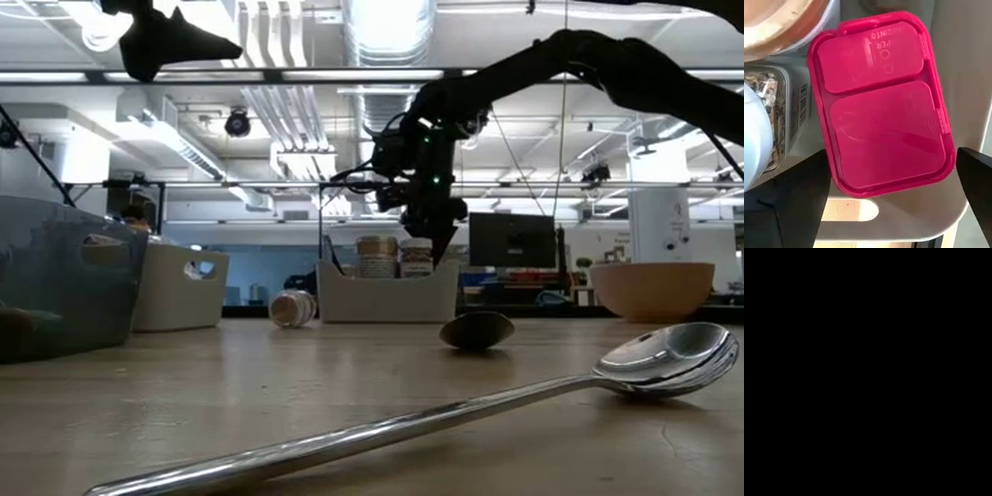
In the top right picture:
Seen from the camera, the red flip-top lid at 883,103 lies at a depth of 81 millimetres.
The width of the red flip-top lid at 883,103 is 47 millimetres.
